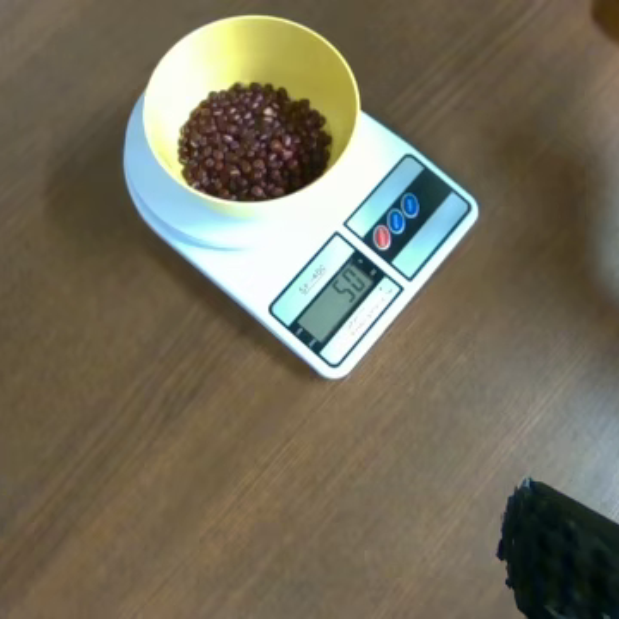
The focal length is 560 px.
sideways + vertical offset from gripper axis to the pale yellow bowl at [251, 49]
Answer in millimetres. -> left: 2 millimetres, up: 66 millimetres
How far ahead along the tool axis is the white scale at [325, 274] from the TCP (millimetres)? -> 251 millimetres
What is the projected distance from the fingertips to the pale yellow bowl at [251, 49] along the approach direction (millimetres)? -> 302 millimetres
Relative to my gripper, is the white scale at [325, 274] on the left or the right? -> right
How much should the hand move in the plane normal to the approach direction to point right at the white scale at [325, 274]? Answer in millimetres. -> right: 44 millimetres, down: 60 millimetres
